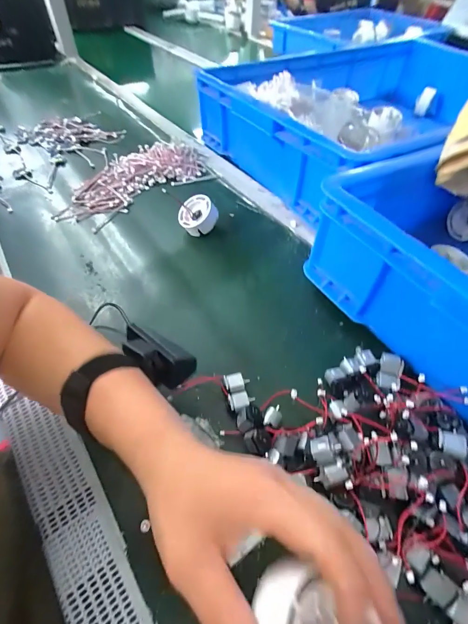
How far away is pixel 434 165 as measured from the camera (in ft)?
1.187

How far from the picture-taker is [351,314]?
0.347m

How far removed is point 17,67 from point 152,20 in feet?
2.085

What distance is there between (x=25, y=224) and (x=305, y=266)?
1.442 feet

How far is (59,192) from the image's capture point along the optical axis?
0.538 meters

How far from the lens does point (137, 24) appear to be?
1.288 metres

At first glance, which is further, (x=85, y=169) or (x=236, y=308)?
(x=85, y=169)

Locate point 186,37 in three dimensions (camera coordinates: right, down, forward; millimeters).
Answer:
(-237, -1380, 1578)

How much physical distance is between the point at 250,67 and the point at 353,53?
0.243 meters

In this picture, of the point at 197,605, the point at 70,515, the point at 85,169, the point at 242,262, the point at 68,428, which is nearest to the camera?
the point at 197,605

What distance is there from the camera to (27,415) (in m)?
0.308

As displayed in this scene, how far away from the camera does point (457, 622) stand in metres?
0.217

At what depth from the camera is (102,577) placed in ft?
0.788

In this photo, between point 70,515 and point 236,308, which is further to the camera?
point 236,308

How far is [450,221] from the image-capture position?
0.460 metres

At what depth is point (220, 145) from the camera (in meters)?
0.619

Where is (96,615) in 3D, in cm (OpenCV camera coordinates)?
(-9.9, 22.0, 22.8)

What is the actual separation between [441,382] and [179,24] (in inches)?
76.13

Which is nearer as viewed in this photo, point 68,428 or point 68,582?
point 68,582

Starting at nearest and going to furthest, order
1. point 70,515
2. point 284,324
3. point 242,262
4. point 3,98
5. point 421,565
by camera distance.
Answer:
1. point 421,565
2. point 70,515
3. point 284,324
4. point 242,262
5. point 3,98

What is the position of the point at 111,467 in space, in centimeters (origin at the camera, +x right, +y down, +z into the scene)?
(-11.1, 14.1, 28.6)

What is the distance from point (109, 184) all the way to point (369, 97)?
687 mm

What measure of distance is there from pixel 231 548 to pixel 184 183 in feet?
1.777
